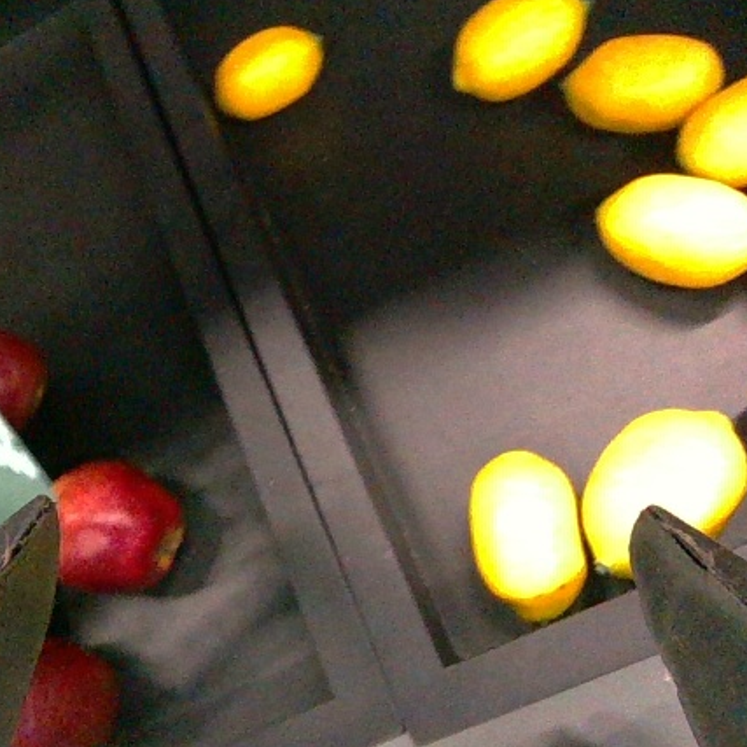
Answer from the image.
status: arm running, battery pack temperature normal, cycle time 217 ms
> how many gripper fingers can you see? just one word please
two
> What's the spacing between the jaw tips and the lemon located at 665,488? (in meters) Just the number.
0.276
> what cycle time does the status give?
217 ms
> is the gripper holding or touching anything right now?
it doesn't seem to be holding anything; its fingers are apart.
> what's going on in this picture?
a view past two dark gripper fingertips of black bins, with yellow lemons on the right and red fruit that looks like apples on the left.
